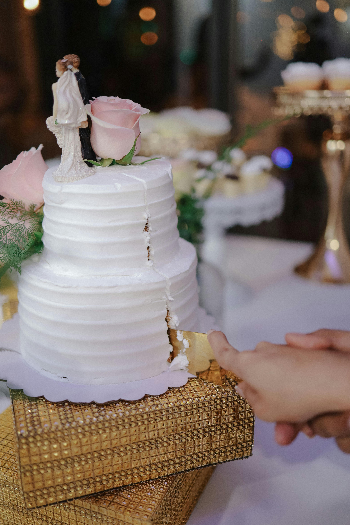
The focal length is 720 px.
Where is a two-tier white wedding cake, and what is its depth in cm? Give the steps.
Location: (108, 277)
Endpoints: (83, 383), (136, 157)
Size in pixels = √((136 - 83)² + (383 - 157)²) = 232 px
True size ≈ 25.5 cm
Distance = focal length × true size / size in pixels = 720 × 25.5 / 232 = 79.1 cm
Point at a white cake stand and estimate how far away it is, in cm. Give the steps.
Location: (238, 216)
Endpoints: (202, 246), (282, 184)
Size in pixels = √((282 - 202)² + (246 - 184)²) = 101 px
True size ≈ 20.1 cm
Distance = focal length × true size / size in pixels = 720 × 20.1 / 101 = 143.3 cm
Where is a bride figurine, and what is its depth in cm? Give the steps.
Location: (68, 124)
Endpoints: (64, 58), (72, 180)
Size in pixels = √((72 - 64)² + (180 - 58)²) = 122 px
True size ≈ 13.2 cm
Distance = focal length × true size / size in pixels = 720 × 13.2 / 122 = 77.9 cm
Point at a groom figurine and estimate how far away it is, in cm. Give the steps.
Location: (86, 101)
Endpoints: (75, 54), (89, 165)
Size in pixels = √((89 - 75)² + (165 - 54)²) = 112 px
True size ≈ 12.3 cm
Distance = focal length × true size / size in pixels = 720 × 12.3 / 112 = 79.1 cm
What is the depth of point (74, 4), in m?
1.314
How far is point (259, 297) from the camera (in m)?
1.560
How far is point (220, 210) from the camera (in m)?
1.404
